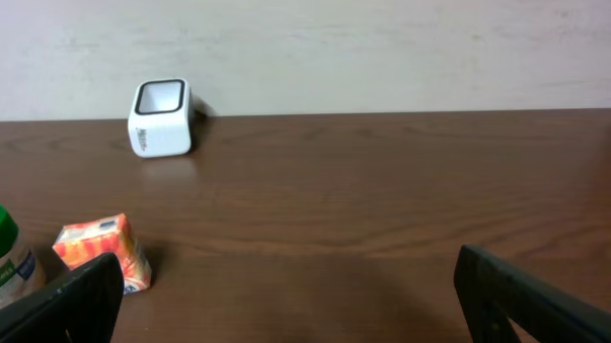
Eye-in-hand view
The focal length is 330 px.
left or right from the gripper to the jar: Left.
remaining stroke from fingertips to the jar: 13 cm.
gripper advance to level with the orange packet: 13 cm.
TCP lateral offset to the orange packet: 15 cm to the left.
